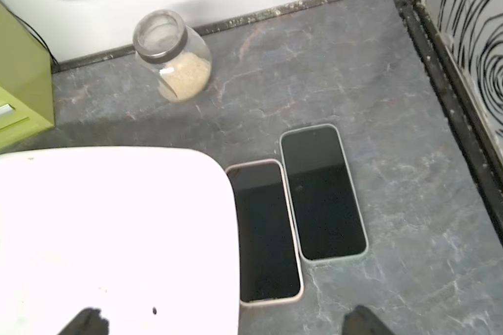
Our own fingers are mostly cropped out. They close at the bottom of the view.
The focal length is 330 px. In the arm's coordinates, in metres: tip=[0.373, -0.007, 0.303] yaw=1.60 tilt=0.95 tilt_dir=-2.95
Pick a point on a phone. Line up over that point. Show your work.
Phone: at (328, 215)
Spot straight below the gripper: (286, 319)
Error right in the picture ~ 0.054 m
Error up in the picture ~ 0.098 m
Picture right, in the arm's axes = (cos(yaw), sin(yaw)) = (cos(1.60), sin(1.60)) = (-0.029, 1.000)
Picture up, in the arm's axes = (-sin(yaw), cos(yaw)) = (-1.000, -0.029)
Move = error right * picture right + error up * picture up = 0.054 * (-0.029, 1.000) + 0.098 * (-1.000, -0.029) = (-0.100, 0.051) m
Goal = tip + move = (0.373, -0.007) + (-0.100, 0.051) = (0.273, 0.044) m
Distance to move = sqrt((-0.100)**2 + 0.051**2) = 0.112 m
Already lined up (within 0.02 m)? 0.112 >= 0.02, so no
